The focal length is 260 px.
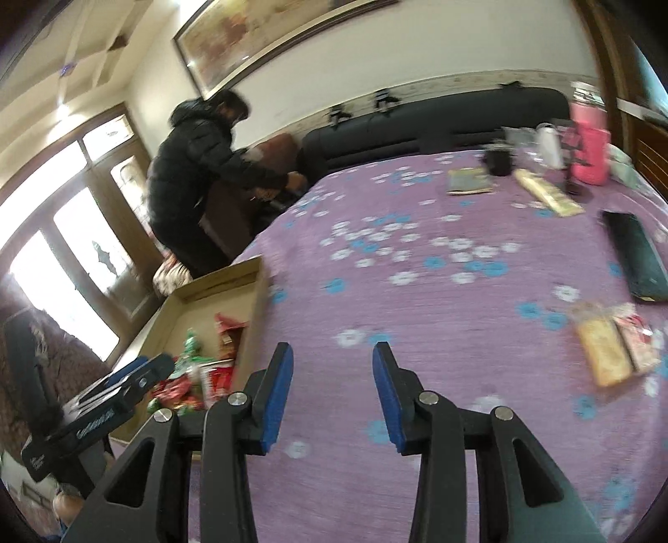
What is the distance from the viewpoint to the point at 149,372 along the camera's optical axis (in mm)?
149

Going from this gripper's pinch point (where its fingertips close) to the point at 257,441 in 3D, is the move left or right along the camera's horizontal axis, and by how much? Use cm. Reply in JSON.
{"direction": "left", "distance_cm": 2.2}

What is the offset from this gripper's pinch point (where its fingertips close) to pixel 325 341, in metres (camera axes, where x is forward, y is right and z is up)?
(0.133, -0.010, -0.025)

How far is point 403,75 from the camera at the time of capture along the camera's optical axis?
1.172 m

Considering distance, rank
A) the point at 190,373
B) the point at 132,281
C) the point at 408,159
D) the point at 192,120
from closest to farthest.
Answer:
1. the point at 190,373
2. the point at 408,159
3. the point at 192,120
4. the point at 132,281

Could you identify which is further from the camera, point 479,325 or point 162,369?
point 479,325

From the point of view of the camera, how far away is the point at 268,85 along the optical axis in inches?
59.40

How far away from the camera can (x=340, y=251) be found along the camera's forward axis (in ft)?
1.246

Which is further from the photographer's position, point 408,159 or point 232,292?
point 408,159

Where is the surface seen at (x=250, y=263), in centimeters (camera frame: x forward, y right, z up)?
(39.0, -13.1, 2.9)

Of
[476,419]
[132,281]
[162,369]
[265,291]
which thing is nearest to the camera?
[476,419]

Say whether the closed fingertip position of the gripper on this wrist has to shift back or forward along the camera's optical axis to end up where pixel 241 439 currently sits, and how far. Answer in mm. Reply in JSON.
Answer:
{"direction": "back", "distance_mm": 69}

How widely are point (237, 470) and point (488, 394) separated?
0.181 metres

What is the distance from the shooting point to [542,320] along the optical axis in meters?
0.172

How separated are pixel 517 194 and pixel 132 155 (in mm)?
3657

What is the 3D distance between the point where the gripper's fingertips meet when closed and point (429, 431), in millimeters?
73

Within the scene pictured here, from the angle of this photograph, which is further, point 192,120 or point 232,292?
point 192,120

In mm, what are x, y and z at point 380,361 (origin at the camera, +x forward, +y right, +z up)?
(102, 19, -33)

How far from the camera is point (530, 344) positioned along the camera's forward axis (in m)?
0.165

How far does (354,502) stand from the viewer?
0.129 metres

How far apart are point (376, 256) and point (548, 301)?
223 millimetres

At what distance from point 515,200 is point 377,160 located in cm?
123.2

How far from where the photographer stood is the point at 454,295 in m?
0.241

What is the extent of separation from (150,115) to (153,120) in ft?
0.304

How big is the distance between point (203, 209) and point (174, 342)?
0.965 m

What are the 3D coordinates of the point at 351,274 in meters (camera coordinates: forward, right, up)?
(0.330, 0.023, 0.009)

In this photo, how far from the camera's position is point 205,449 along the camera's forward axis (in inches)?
2.03
